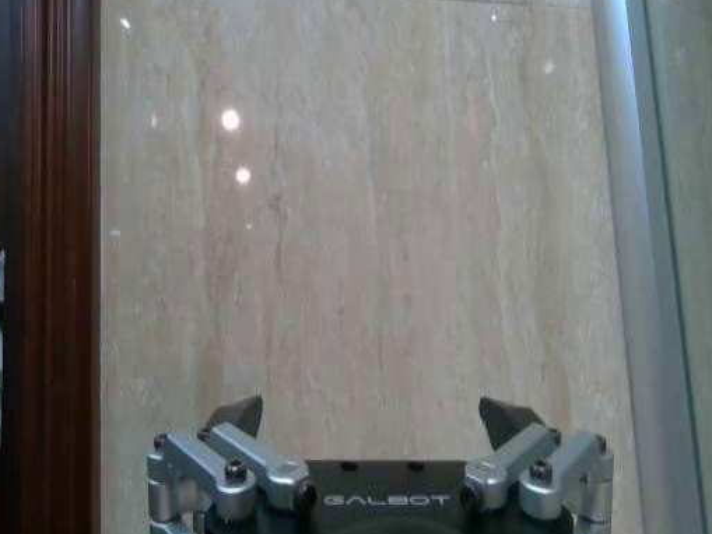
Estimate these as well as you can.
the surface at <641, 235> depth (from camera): 46.1 centimeters
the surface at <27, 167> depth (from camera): 35.8 centimeters
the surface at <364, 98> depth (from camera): 43.8 centimeters
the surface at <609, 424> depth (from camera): 45.9 centimeters
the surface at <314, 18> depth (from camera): 43.5 centimeters
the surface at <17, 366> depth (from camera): 34.8 centimeters
